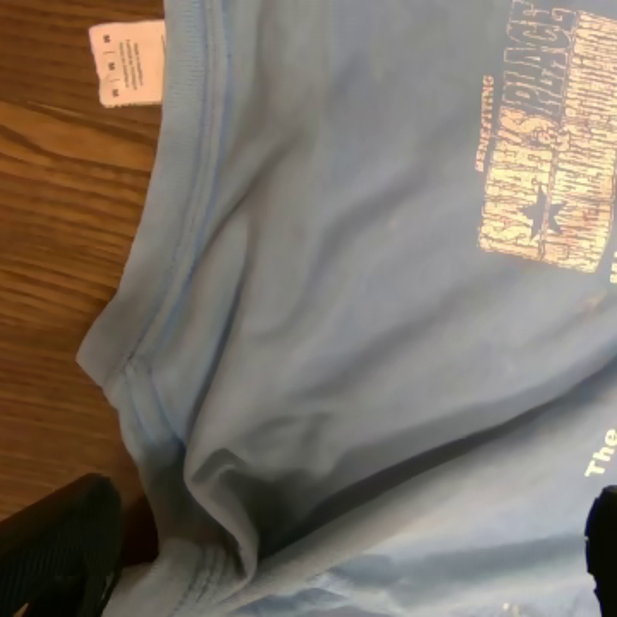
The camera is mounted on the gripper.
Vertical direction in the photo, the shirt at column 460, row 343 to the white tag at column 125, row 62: up.
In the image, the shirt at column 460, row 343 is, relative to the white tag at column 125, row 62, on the right.
